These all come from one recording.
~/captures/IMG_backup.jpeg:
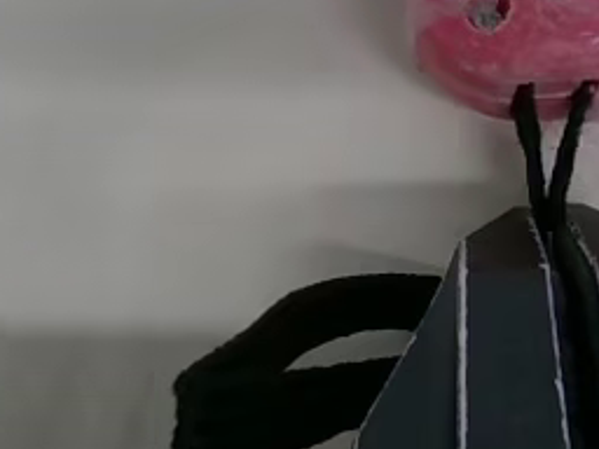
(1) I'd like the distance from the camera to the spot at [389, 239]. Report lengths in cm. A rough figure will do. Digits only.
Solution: 10
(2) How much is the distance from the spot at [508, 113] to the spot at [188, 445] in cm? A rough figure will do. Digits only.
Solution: 5
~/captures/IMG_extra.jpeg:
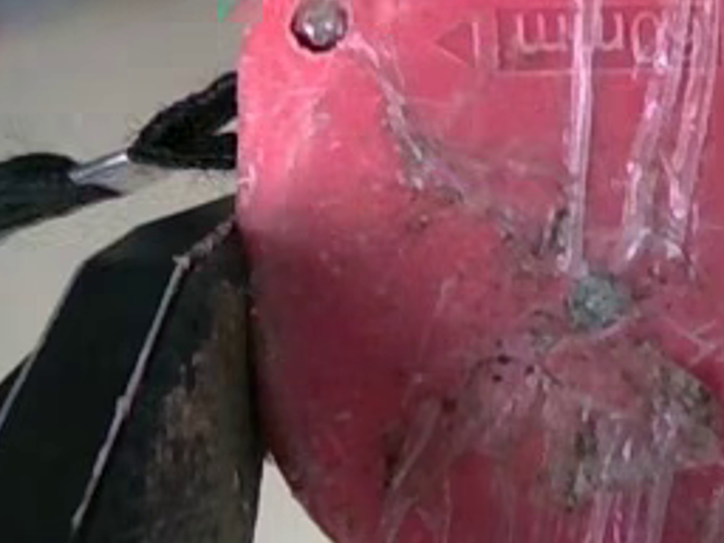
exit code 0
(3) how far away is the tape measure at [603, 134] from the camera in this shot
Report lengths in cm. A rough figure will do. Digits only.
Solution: 8
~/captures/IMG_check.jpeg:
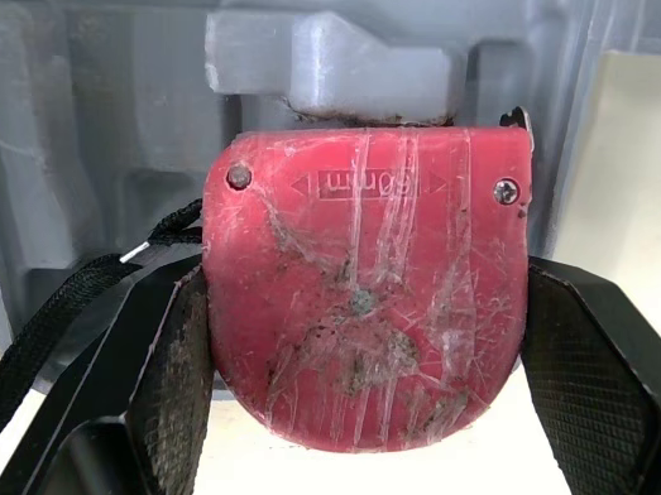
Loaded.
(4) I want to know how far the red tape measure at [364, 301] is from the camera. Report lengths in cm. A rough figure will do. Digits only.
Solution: 8
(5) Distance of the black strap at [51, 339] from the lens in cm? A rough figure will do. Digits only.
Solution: 10
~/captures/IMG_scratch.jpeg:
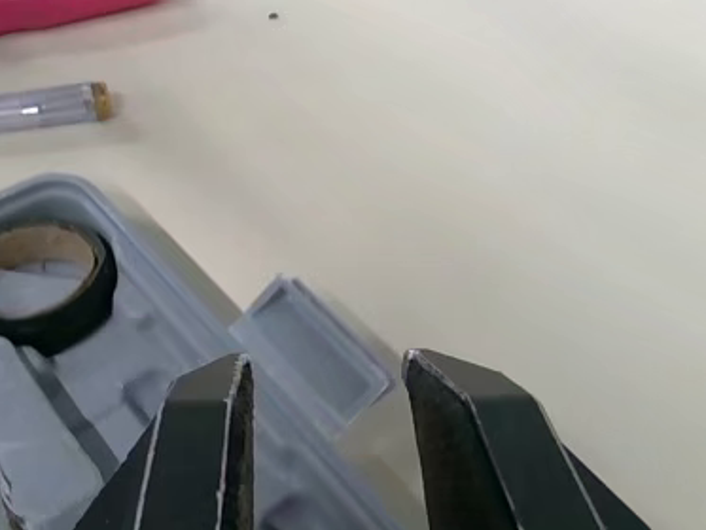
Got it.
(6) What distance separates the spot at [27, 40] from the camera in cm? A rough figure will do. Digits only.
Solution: 29
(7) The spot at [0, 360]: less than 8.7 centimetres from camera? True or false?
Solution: false
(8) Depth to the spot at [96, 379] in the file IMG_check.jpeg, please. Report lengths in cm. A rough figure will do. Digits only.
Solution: 6
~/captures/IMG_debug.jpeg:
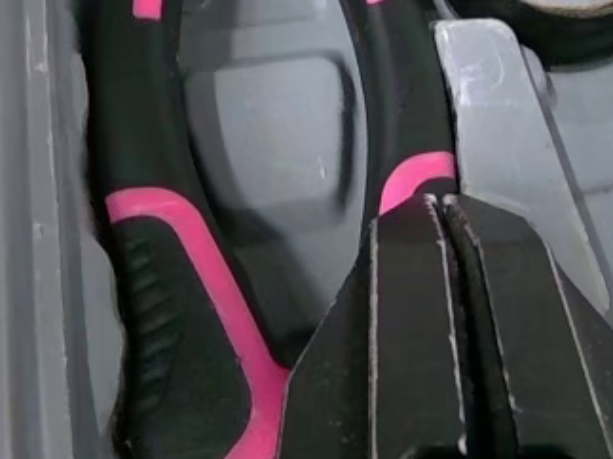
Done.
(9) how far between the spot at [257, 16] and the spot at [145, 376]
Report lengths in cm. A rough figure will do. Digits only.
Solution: 6
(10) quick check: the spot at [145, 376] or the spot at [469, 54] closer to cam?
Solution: spot at [145, 376]
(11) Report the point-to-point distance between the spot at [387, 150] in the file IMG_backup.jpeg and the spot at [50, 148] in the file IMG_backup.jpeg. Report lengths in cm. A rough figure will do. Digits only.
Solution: 4
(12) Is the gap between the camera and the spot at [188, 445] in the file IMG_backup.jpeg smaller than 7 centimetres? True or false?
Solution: false
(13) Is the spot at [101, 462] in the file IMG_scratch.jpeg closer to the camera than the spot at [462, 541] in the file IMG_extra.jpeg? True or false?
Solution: false
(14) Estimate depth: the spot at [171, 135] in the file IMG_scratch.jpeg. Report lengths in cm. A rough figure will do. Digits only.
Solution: 26
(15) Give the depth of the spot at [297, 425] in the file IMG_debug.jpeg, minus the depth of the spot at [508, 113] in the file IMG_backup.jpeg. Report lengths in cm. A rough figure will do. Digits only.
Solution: -4
